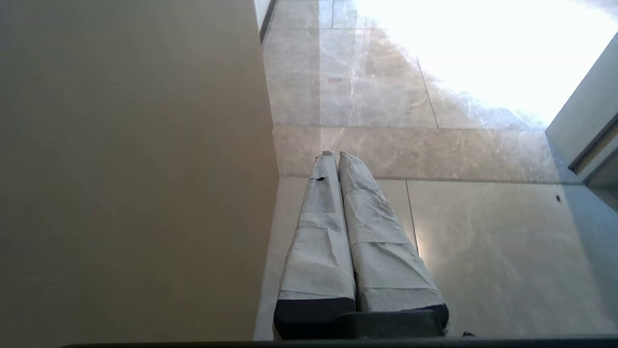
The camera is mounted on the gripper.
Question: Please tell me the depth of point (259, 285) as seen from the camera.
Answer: 759 millimetres

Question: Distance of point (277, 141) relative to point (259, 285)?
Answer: 553 millimetres

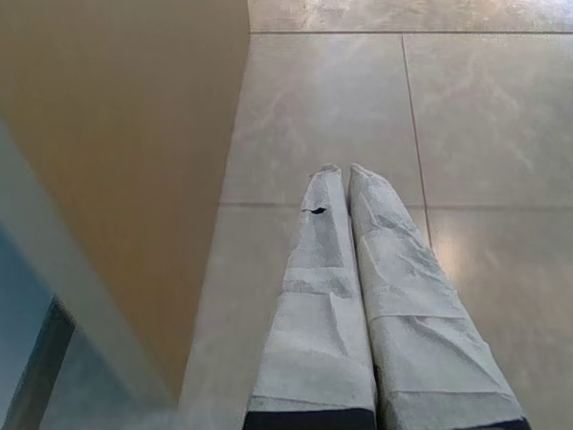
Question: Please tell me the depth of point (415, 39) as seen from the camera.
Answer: 1388 millimetres

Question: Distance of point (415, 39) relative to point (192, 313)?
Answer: 960 millimetres

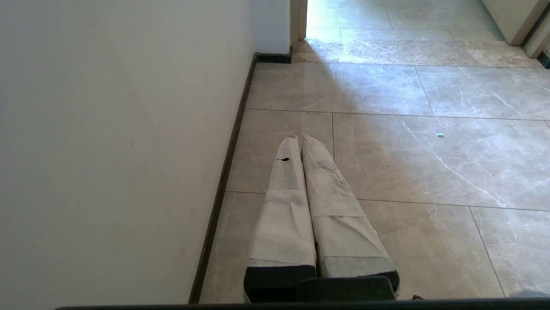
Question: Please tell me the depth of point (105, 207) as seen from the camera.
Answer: 377 millimetres

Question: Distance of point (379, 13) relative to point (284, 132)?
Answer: 1218 millimetres

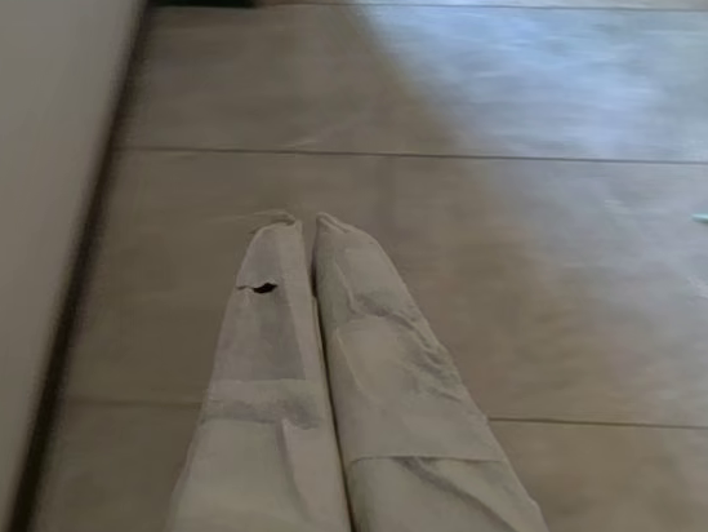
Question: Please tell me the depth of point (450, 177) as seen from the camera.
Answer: 1161 millimetres

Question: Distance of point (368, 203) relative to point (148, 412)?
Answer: 409 millimetres

